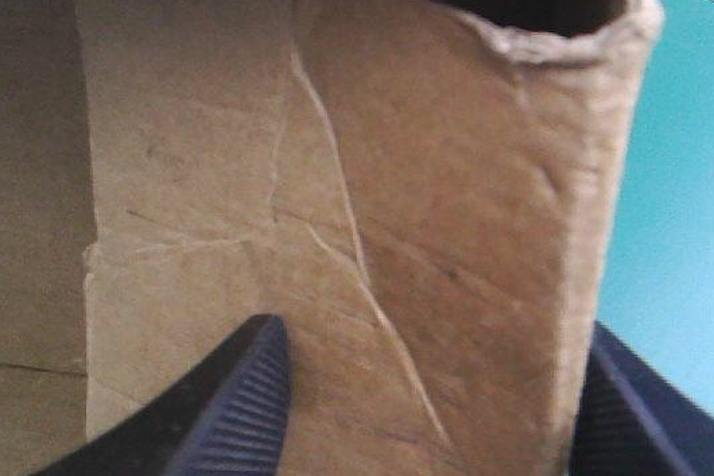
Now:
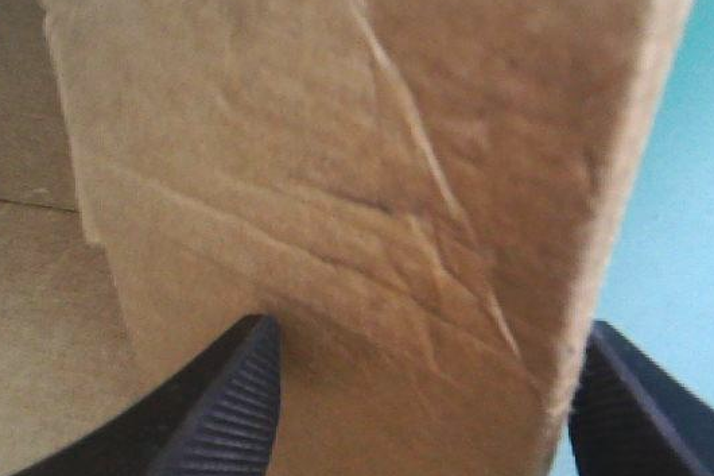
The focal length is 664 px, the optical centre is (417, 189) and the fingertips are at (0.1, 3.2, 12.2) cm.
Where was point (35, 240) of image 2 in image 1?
[73, 404]
